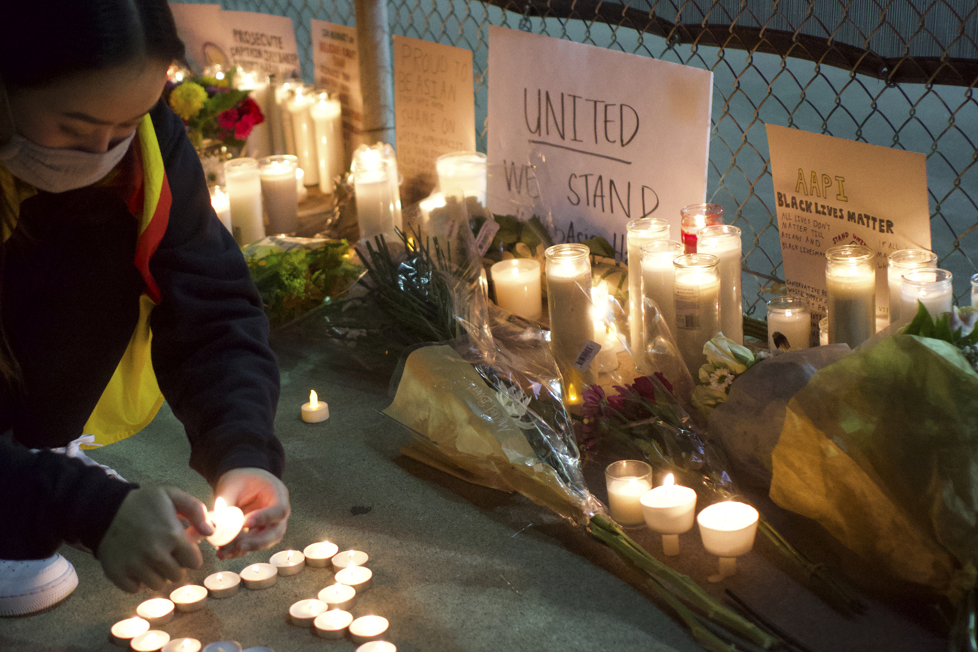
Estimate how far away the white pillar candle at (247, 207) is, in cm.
359.0
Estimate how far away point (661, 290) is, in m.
2.430
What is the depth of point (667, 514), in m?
1.966
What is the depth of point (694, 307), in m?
2.350
